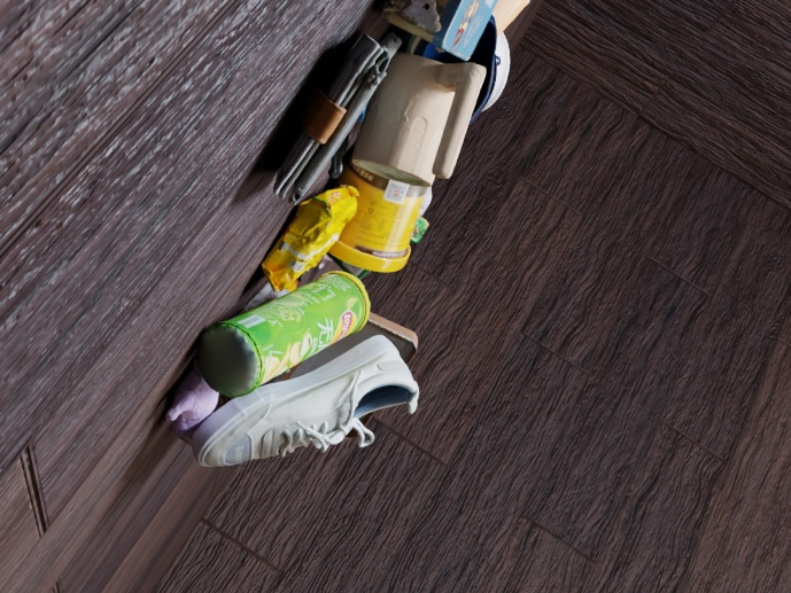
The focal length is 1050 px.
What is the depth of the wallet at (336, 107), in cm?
77.6
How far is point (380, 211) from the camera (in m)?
1.127
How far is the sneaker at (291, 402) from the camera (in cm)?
107.0
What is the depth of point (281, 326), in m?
1.002
